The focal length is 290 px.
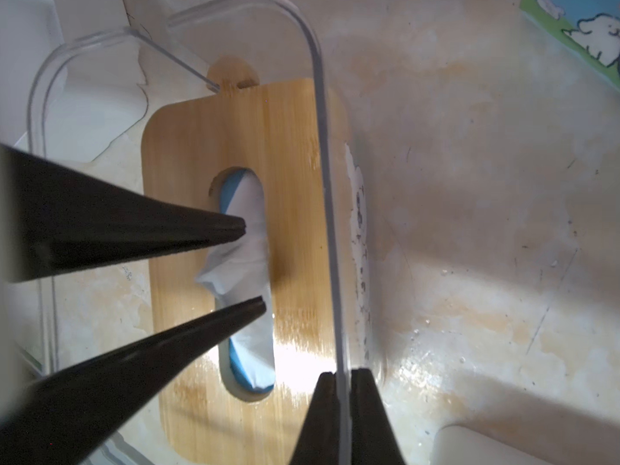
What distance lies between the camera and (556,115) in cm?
13.3

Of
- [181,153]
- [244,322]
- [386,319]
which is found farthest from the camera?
[386,319]

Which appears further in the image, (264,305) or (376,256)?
(376,256)

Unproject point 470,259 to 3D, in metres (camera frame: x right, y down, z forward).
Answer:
(0.092, 0.014, 0.156)

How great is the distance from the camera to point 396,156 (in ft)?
0.571

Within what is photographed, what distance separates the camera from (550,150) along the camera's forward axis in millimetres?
135

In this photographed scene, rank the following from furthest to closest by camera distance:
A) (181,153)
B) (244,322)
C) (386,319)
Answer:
(386,319)
(181,153)
(244,322)

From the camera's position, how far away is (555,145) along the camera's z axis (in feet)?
0.440

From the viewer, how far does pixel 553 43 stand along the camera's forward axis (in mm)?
133

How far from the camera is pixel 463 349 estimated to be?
15.9cm

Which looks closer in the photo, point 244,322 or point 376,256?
point 244,322

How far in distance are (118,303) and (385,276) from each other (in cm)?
27.7

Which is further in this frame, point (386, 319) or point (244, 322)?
point (386, 319)

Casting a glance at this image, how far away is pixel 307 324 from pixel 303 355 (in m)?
0.013

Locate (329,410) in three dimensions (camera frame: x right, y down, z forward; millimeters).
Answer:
(6, 44, 77)

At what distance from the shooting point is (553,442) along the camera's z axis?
0.139m

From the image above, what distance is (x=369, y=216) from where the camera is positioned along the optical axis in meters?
0.184

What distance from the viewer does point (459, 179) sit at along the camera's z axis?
0.157 metres

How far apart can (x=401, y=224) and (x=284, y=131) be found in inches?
3.48

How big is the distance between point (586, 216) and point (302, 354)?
5.97 inches

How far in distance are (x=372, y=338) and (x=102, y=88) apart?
0.279 meters

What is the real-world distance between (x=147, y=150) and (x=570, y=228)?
0.225m

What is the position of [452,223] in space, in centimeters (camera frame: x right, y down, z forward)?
(8.3, -0.5, 16.0)
